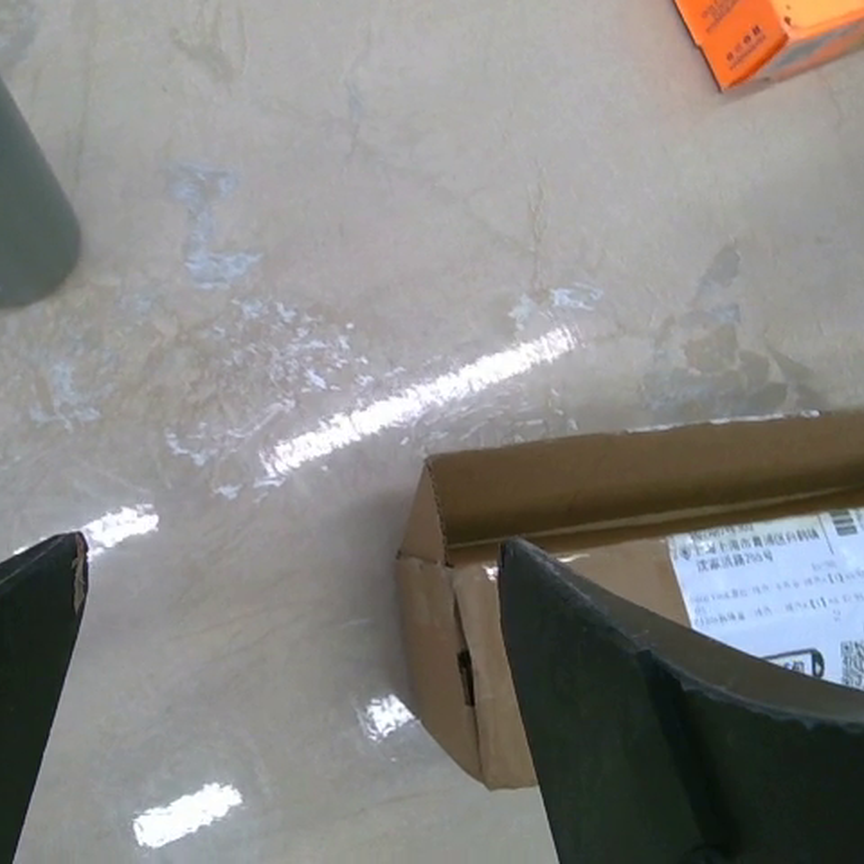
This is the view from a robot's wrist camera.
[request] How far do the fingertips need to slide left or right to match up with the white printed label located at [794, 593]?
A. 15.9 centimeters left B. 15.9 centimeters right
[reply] B. 15.9 centimeters right
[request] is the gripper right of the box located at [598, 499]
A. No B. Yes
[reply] A. No
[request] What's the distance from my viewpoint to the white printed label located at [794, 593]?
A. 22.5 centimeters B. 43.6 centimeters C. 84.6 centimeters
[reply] A. 22.5 centimeters
